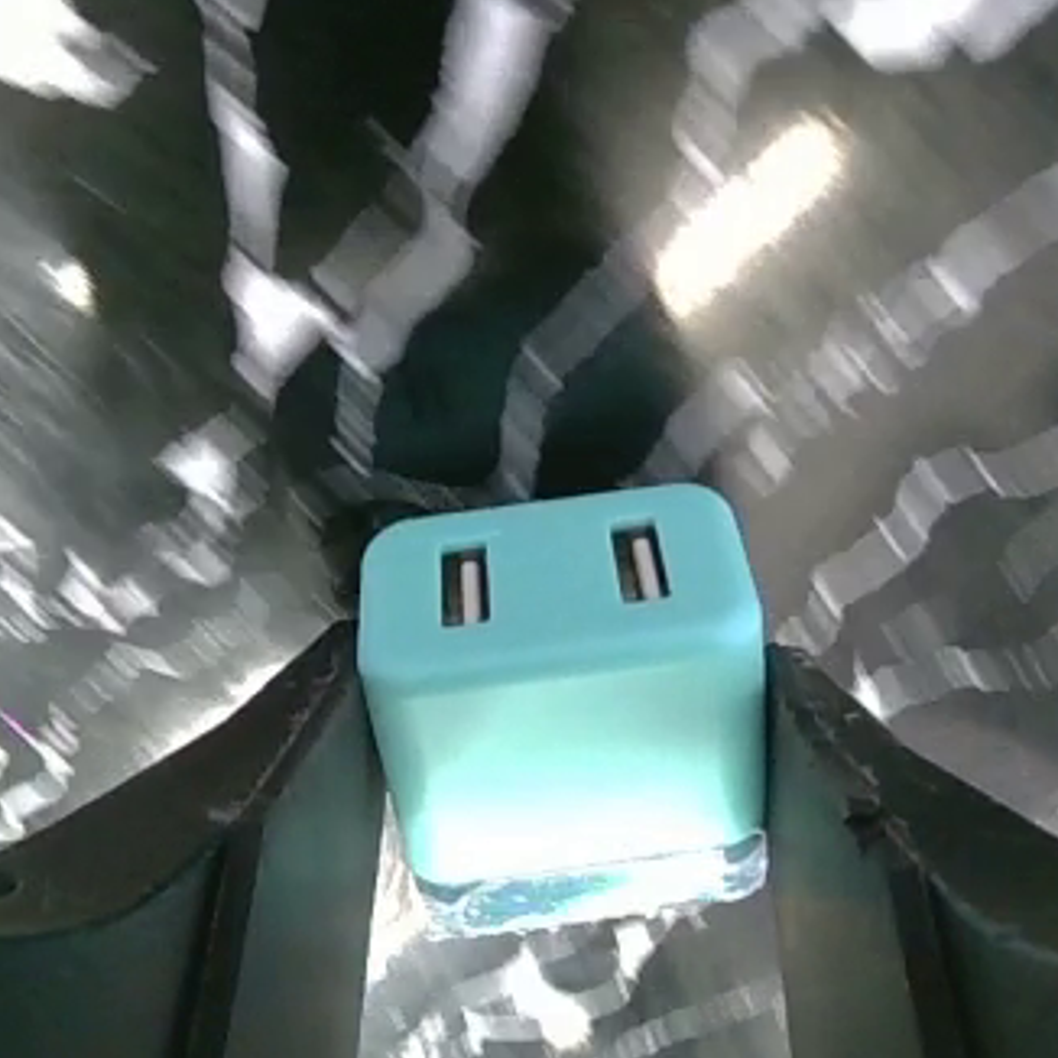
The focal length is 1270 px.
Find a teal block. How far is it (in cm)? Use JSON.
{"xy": [556, 686], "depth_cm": 12.2}
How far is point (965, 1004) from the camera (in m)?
0.068
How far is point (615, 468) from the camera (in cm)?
14.8
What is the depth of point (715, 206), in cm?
12.8
